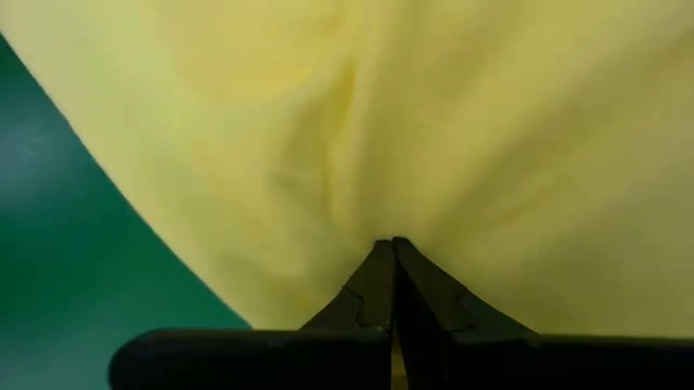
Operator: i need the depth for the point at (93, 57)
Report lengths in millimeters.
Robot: Somewhere near 117 mm.
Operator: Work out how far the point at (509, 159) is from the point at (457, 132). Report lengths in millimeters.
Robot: About 15 mm.
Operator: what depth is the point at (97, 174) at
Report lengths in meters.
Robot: I'd say 0.128 m.
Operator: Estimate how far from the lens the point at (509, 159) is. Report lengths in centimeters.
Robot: Its depth is about 9.3 cm.
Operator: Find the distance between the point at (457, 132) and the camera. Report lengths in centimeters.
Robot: 9.6 cm or so.
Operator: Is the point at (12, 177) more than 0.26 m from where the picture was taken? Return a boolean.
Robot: False
